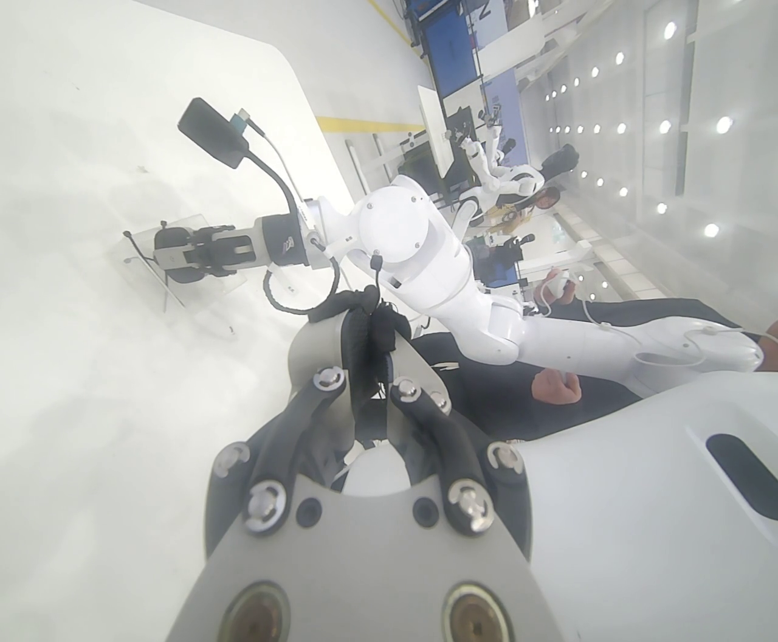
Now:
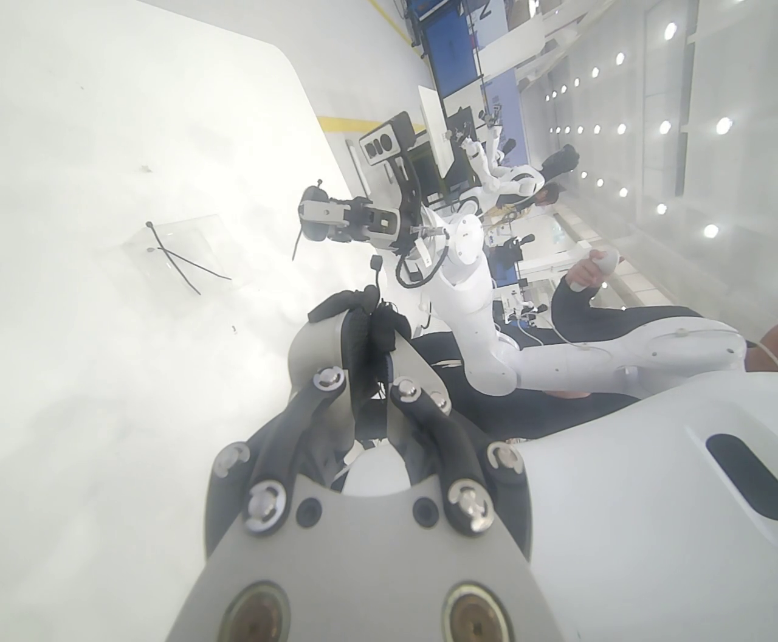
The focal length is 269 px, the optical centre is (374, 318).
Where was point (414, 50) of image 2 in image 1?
[413, 50]
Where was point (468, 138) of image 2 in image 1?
[467, 138]
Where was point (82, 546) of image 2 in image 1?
[78, 548]
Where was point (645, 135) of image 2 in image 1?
[645, 134]
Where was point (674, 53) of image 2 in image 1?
[674, 52]
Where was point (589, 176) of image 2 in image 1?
[589, 175]
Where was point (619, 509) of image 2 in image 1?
[619, 510]
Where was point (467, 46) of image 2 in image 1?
[466, 46]
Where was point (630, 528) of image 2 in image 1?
[630, 529]
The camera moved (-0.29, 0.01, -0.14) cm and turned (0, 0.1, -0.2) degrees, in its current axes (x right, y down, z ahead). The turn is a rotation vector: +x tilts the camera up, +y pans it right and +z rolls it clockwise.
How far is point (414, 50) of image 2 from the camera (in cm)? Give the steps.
In image 1: (413, 50)
Lens distortion: small
With the camera's turn undone = (413, 50) rotated by (0, -0.1, 0.2) degrees = (413, 50)
Parallax in x = 413 - 414 = -1 px, too small to triangulate
Estimated depth ≈ 510.6 cm
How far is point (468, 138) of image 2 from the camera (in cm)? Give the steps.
In image 1: (467, 138)
Lens distortion: small
With the camera's turn undone = (467, 138) rotated by (0, -0.1, 0.2) degrees = (467, 138)
Parallax in x = 467 - 468 = -1 px, too small to triangulate
Estimated depth ≈ 209.1 cm
